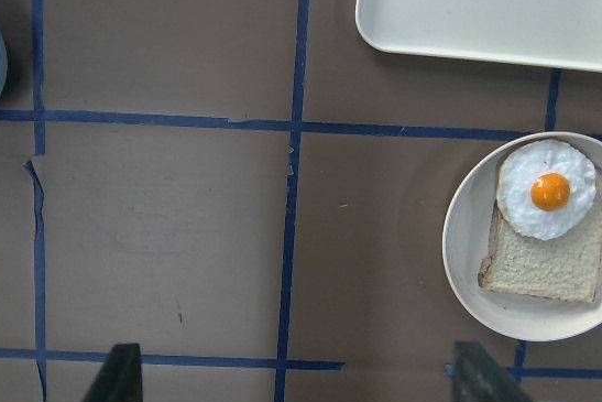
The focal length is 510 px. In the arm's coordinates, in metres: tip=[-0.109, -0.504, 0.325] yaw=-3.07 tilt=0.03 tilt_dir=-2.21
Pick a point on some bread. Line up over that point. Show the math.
Bread: at (556, 269)
Going straight down, the gripper lands at: (261, 201)
Gap right in the image: about 0.280 m
Gap up in the image: about -0.069 m
Image right, in the arm's axes = (cos(yaw), sin(yaw)) = (cos(-3.07), sin(-3.07)) = (-0.997, -0.072)
Image up, in the arm's axes = (-sin(yaw), cos(yaw)) = (0.072, -0.997)
Move = gap right * image right + gap up * image up = 0.280 * (-0.997, -0.072) + (-0.069) * (0.072, -0.997) = (-0.284, 0.049) m
Goal = tip + move = (-0.109, -0.504) + (-0.284, 0.049) = (-0.393, -0.455) m
Length of the move = sqrt((-0.284)^2 + 0.049^2) = 0.288 m
Lined up before the move (within 0.02 m)? 0.288 >= 0.02, so no
